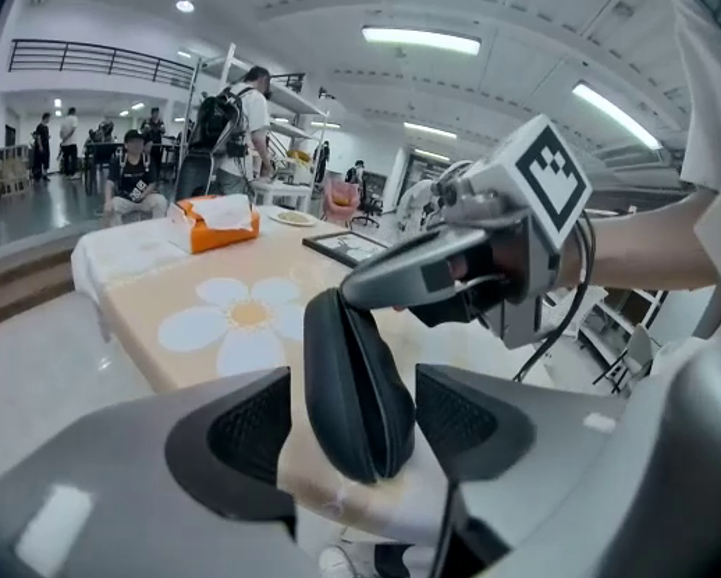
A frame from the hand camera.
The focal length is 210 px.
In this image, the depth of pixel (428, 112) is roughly 343.6 centimeters.
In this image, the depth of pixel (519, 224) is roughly 10.2 centimeters.
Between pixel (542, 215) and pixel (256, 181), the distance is 176.9 centimeters.
